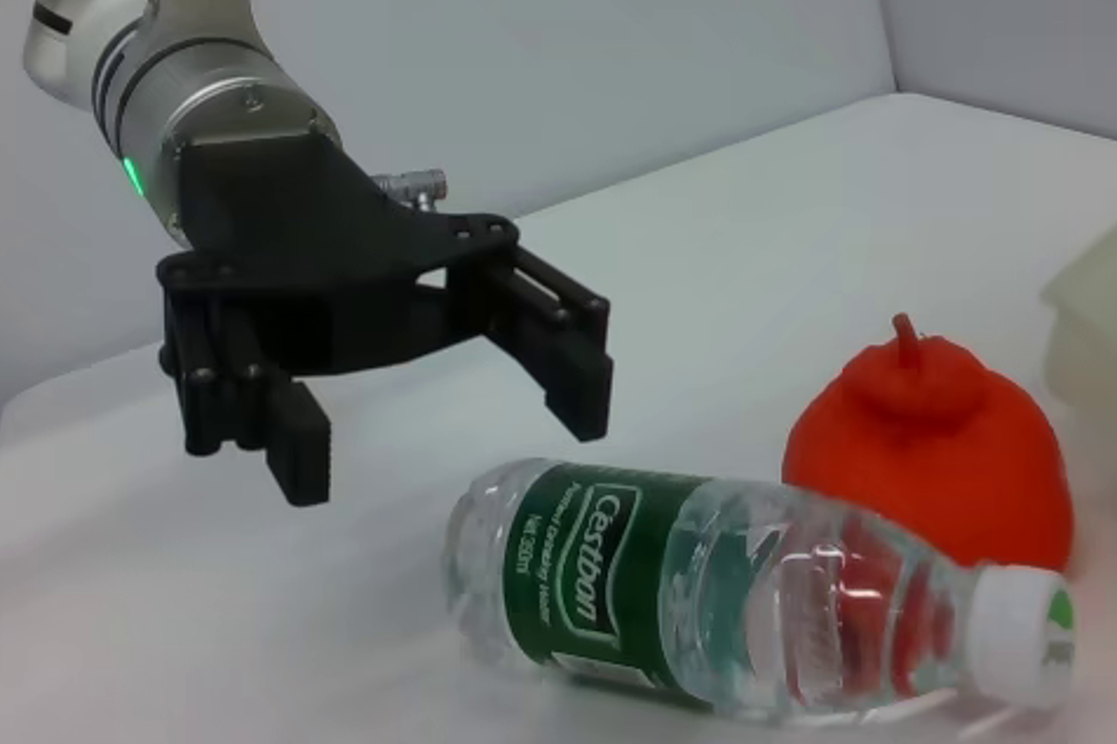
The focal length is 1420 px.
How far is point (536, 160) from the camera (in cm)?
90.9
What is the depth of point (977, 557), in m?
0.401
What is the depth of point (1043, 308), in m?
0.598
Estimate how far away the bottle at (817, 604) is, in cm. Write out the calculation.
True span ≈ 17.9 cm
Edges: (445, 567), (1073, 631)
Apparent span = √((1073 - 445)² + (631 - 567)²) = 631 px
Distance from the camera = focal length · true span / apparent span = 1420 · 17.9 / 631 = 40.3 cm
